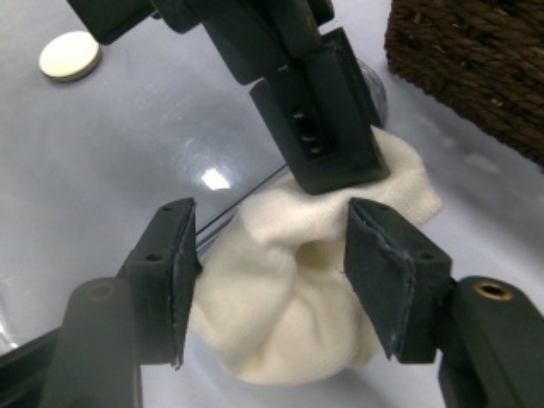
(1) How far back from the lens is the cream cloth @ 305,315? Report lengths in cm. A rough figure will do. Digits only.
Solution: 9
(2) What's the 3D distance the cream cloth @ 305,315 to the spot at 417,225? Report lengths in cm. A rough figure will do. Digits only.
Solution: 4
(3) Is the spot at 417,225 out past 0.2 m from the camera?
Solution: no
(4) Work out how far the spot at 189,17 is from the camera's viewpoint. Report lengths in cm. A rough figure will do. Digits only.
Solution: 7
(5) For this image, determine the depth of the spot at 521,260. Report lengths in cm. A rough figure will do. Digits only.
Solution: 13
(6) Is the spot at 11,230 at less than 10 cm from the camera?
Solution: no
